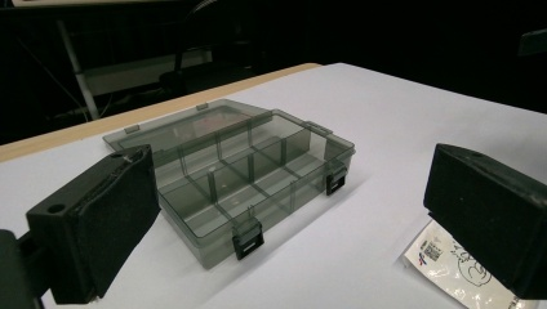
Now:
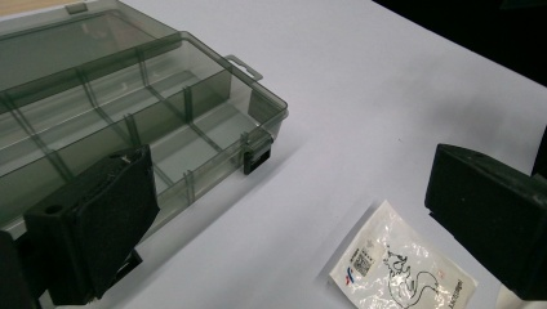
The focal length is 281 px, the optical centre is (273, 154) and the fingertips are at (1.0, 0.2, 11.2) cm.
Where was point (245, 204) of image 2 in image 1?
[330, 214]
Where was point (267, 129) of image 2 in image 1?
[341, 160]
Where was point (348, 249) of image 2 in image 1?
[417, 240]
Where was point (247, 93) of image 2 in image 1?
[322, 144]
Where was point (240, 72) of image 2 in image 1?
[316, 130]
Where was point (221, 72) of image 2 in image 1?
[303, 130]
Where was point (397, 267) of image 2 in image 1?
[465, 256]
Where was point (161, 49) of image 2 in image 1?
[260, 121]
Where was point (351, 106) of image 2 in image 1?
[406, 150]
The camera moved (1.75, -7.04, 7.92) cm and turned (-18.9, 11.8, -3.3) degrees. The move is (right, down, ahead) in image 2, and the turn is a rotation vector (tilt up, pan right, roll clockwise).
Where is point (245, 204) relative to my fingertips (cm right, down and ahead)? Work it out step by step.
In image 1: (330, 214)
Lens distortion: small
Without the rotation = (330, 214) rotated by (18.9, -11.8, 3.3) degrees = (270, 121)
Shift in y = 121 − 204 = -83 px
Pixels from centre = 121 − 154 = -33 px
Depth = (focal length × move down − pixels from centre × move ahead) ÷ shift = (281 × (-7.04) − (-33) × 7.92) ÷ (-83) = (-1978.24 − (-261.36)) ÷ (-83) = -1716.88 ÷ (-83) = 20.7 cm
Right of the camera = (x − centre x) × depth ÷ focal length = (245 − 273) × 20.7 ÷ 281 = -2.1 cm
Down from the camera = (y − centre y) × depth ÷ focal length = (204 − 154) × 20.7 ÷ 281 = 3.7 cm
From the fingertips = (right, down, depth) − fingertips = (-2.1, 3.7, 20.7) − (1.0, 0.2, 11.2) = (-3.1, 3.5, 9.5) cm
If I closed now, would that point be between the fingertips? no
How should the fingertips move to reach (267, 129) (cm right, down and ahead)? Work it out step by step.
In image 1: (341, 160)
Lens distortion: small
Without the rotation = (341, 160) rotated by (18.9, -11.8, 3.3) degrees = (285, 68)
Shift in y = 68 − 129 = -61 px
Pixels from centre = 68 − 154 = -86 px
Depth = (focal length × move down − pixels from centre × move ahead) ÷ shift = (281 × (-7.04) − (-86) × 7.92) ÷ (-61) = (-1978.24 − (-681.12)) ÷ (-61) = -1297.12 ÷ (-61) = 21.3 cm
Right of the camera = (x − centre x) × depth ÷ focal length = (267 − 273) × 21.3 ÷ 281 = -0.5 cm
Down from the camera = (y − centre y) × depth ÷ focal length = (129 − 154) × 21.3 ÷ 281 = -1.9 cm
From the fingertips = (right, down, depth) − fingertips = (-0.5, -1.9, 21.3) − (1.0, 0.2, 11.2) = (-1.5, -2.1, 10.1) cm
If I closed now, would that point be between the fingertips? no
